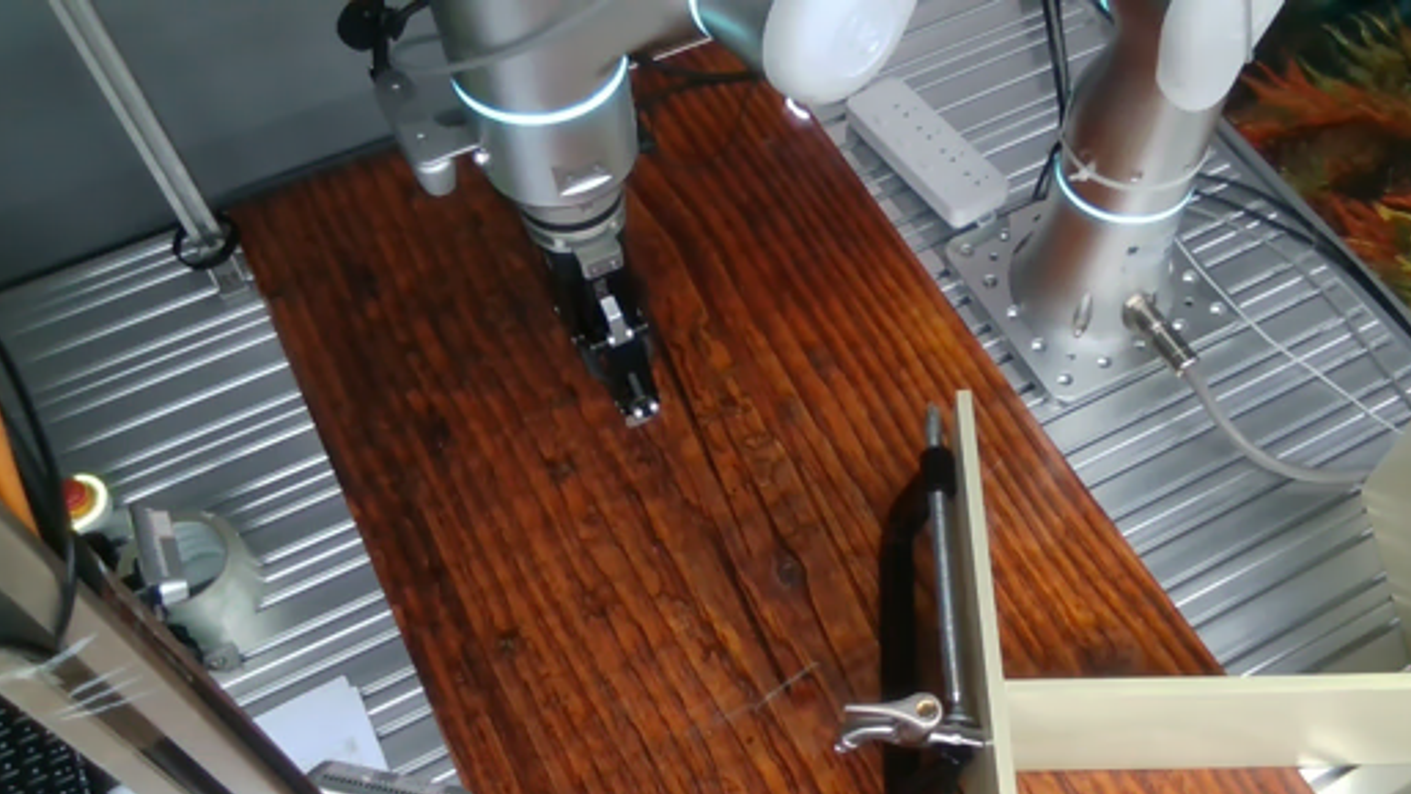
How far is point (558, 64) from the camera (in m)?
0.680
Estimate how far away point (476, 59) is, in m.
0.674
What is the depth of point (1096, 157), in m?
1.066
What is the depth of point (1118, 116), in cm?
102.2
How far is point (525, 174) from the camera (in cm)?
74.7
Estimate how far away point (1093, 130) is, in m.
1.050
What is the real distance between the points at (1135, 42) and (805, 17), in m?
0.422
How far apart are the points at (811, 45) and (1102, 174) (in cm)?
49.5
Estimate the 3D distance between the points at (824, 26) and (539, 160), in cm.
19.6
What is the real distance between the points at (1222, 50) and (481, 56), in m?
0.565
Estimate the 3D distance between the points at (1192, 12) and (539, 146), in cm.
48.3
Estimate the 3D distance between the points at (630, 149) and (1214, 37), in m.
0.450
